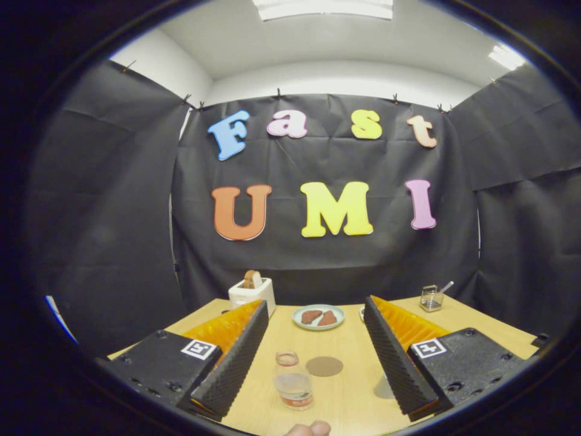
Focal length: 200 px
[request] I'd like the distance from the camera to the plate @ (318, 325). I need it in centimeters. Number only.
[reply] 61.2
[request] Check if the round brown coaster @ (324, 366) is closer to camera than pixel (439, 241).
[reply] Yes.
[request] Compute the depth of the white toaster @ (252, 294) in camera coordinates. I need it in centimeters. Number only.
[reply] 62.9
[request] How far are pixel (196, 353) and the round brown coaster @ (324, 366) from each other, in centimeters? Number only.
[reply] 50.1
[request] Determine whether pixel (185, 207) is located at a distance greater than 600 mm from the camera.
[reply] Yes.
